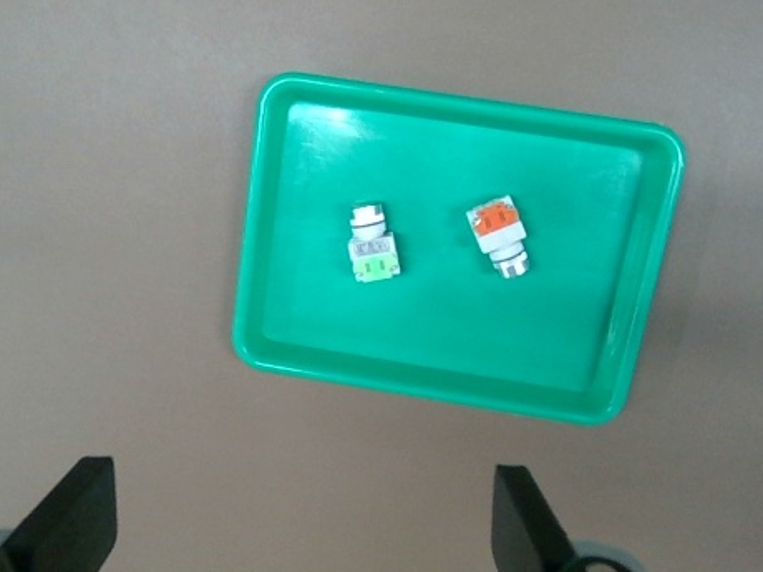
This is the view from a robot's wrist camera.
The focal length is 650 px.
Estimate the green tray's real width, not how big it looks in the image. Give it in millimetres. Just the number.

338

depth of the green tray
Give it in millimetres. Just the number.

559

